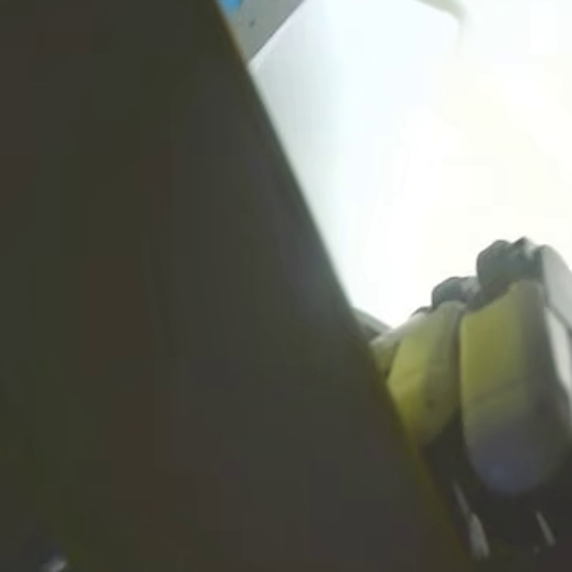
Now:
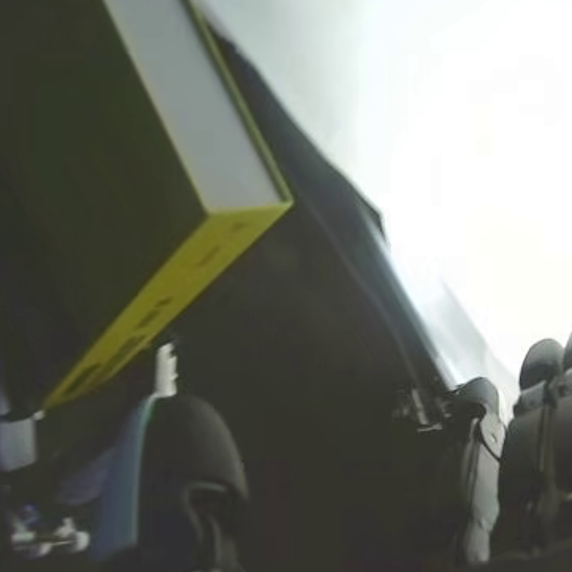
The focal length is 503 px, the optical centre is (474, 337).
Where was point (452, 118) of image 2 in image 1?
[443, 256]
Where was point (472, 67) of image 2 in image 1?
[460, 214]
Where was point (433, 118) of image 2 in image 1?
[425, 256]
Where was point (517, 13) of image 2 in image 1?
[497, 169]
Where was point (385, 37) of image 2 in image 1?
[382, 190]
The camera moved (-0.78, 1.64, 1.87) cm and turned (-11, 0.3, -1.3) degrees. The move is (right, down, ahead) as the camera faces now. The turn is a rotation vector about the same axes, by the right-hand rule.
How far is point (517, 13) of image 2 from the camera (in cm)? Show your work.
In image 1: (497, 169)
Lens distortion: too large to triangulate
Estimated depth: about 28.3 cm
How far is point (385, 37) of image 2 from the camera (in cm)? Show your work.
In image 1: (382, 190)
Lens distortion: too large to triangulate
Estimated depth: about 29.9 cm
